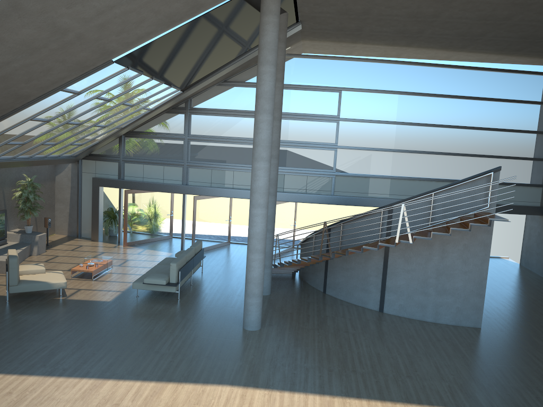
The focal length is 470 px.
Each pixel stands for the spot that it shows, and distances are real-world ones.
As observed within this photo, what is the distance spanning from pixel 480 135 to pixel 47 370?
46.6 feet

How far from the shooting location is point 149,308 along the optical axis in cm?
1052

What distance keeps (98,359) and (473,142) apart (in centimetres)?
1320

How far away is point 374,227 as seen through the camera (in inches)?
440

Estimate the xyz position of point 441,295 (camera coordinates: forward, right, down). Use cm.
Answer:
(1062, 385, 209)

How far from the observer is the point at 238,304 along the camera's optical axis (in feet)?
36.5

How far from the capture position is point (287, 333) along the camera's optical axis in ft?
31.5

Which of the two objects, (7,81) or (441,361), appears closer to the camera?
(7,81)

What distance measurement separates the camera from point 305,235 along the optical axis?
2026cm

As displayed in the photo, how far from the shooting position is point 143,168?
16.3 m

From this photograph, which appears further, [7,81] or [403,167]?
[403,167]

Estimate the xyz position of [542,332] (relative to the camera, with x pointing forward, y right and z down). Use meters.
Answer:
(10.54, 6.08, 2.89)

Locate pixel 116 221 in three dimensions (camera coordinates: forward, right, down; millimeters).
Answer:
(18083, -5944, 683)

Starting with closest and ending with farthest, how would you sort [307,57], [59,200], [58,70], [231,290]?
1. [58,70]
2. [231,290]
3. [307,57]
4. [59,200]

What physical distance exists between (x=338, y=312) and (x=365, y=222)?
2.25 m

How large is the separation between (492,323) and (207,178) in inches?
375

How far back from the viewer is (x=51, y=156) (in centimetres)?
1465

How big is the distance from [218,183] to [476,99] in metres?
8.97

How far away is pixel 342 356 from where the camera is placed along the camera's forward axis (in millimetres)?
8700

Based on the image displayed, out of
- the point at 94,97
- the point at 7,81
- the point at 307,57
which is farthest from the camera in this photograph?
the point at 307,57

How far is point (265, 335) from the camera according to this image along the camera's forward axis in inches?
372

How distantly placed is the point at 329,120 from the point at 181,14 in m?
7.60
